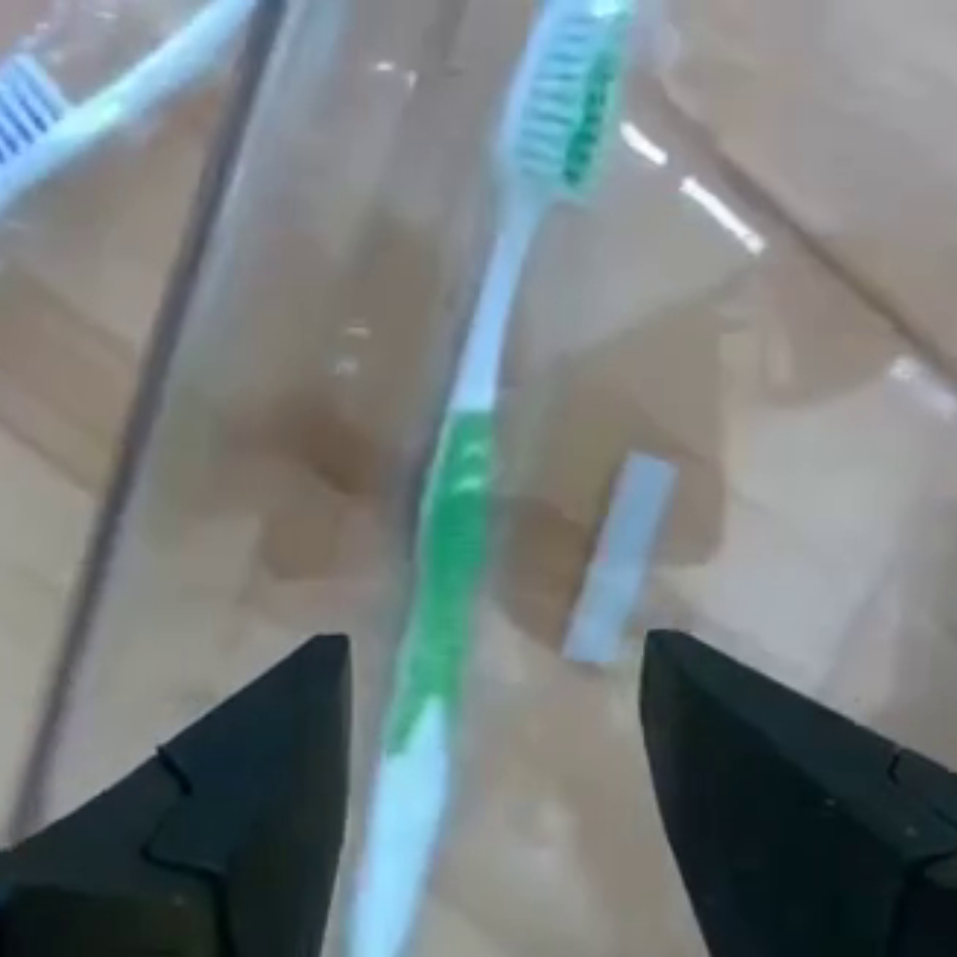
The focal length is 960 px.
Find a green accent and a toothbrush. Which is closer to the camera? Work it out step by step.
Green accent: pixel (455, 498), depth ≈ 16.1 cm
Toothbrush: pixel (566, 86), depth ≈ 13.5 cm
Depths: 13.5 < 16.1
Closer: toothbrush
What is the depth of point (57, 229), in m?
0.156
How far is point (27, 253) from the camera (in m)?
0.156
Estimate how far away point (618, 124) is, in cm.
15.3
